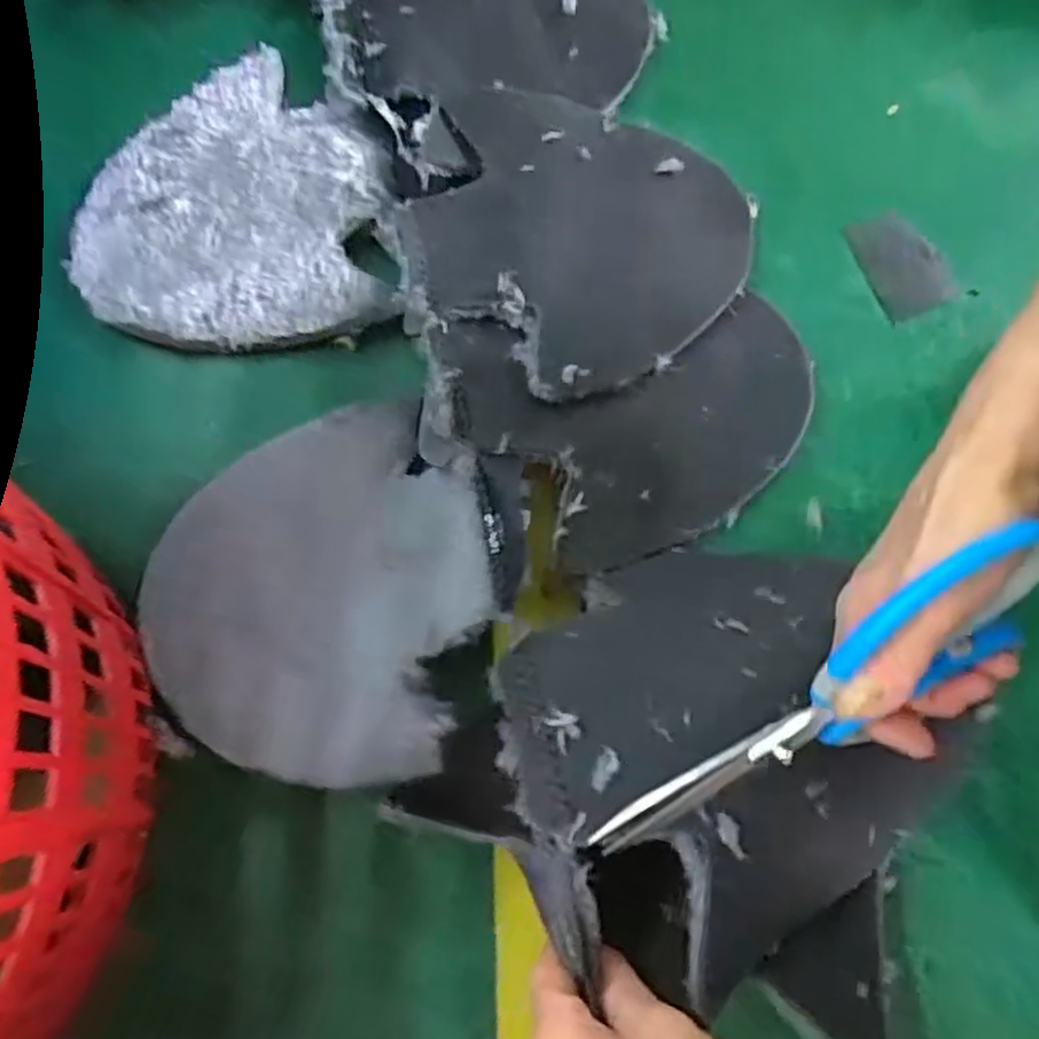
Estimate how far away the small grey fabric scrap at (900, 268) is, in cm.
49.0
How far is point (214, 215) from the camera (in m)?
0.484
